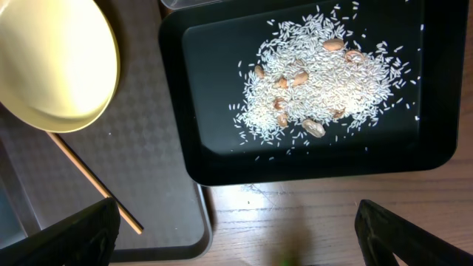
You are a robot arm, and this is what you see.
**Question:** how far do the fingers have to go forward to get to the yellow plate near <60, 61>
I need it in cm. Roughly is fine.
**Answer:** 23 cm

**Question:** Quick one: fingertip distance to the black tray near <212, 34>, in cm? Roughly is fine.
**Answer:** 22 cm

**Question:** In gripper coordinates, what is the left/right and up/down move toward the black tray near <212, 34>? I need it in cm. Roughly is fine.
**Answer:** left by 3 cm, then up by 6 cm

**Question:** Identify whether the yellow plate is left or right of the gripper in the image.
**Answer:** left

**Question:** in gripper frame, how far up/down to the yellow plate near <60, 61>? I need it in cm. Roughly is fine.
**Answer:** up by 3 cm

